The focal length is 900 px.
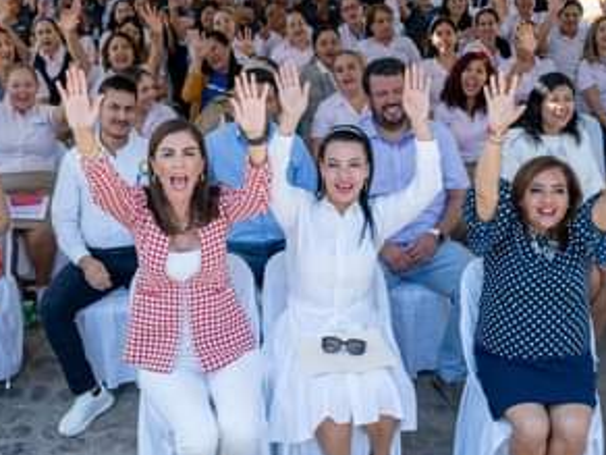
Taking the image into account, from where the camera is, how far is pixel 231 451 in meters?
2.86

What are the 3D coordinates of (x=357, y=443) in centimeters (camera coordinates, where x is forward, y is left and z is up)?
(303, -18, -71)

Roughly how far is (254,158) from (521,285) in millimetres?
937

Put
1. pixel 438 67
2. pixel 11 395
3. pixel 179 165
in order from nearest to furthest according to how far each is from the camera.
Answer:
pixel 179 165 < pixel 11 395 < pixel 438 67

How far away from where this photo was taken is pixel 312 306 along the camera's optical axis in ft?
9.74

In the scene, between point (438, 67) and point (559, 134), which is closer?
point (559, 134)

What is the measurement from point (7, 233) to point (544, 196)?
218cm

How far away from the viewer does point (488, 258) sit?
9.69ft

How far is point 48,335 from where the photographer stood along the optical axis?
3437mm

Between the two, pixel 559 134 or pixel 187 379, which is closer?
pixel 187 379

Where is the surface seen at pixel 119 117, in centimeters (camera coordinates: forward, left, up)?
(370, 76, 46)

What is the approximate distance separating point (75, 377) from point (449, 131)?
6.32ft

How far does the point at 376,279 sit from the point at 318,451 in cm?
60

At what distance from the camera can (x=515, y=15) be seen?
6812 millimetres

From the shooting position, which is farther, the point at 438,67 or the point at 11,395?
the point at 438,67

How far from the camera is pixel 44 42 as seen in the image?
5405mm

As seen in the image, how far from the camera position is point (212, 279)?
2.90 metres

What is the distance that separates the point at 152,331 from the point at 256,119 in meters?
0.75

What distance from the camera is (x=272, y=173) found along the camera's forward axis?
2.85 metres

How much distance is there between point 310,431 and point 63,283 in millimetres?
1269

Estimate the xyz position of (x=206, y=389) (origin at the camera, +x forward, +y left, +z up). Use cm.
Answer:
(291, 31, -52)

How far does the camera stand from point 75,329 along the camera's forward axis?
348 cm

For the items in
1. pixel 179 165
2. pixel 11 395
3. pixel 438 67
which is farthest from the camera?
pixel 438 67
